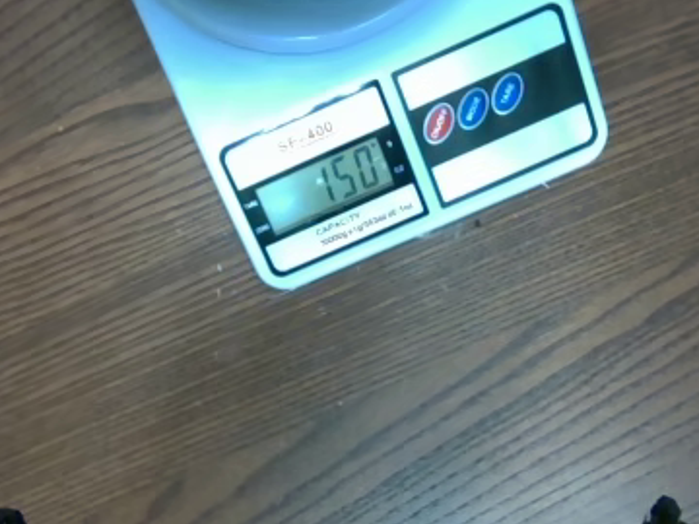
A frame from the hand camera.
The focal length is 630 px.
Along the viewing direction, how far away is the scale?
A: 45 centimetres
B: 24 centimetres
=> B
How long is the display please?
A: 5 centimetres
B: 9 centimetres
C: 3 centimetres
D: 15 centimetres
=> A
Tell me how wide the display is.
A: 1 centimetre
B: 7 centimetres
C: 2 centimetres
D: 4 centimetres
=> C
